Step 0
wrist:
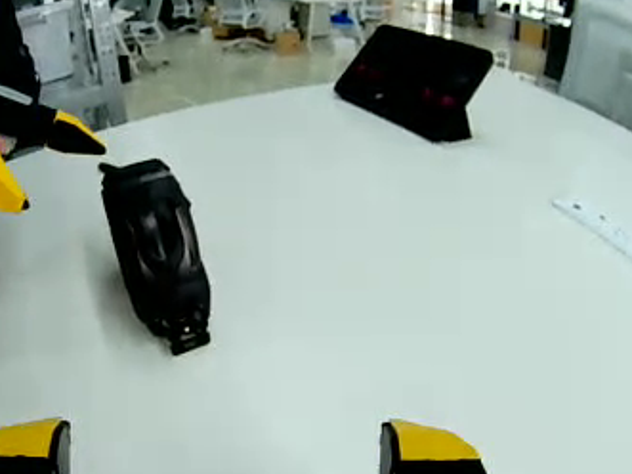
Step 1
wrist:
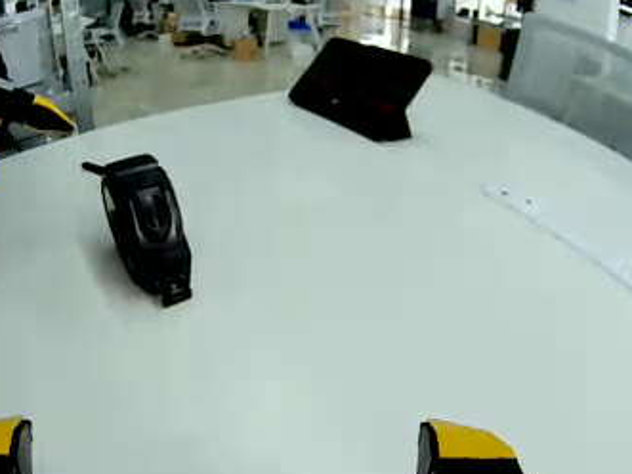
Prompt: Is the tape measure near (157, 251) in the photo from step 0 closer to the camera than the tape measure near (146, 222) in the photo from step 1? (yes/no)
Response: Yes.

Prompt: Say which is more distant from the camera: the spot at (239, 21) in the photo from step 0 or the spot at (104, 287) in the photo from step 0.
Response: The spot at (239, 21) in the photo from step 0.

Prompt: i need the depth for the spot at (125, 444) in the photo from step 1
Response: 7.0 inches.

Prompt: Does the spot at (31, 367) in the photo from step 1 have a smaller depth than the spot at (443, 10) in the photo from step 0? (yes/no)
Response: Yes.

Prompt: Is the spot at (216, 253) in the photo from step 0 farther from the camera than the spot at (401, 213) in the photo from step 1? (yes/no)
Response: No.

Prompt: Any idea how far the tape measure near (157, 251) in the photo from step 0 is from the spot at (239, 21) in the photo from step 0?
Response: 188.7 inches.

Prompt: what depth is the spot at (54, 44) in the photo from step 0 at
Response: 34.9 inches.

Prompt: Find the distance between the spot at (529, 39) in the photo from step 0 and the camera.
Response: 169.5 inches.

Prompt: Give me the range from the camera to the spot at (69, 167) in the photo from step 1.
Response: 16.8 inches.

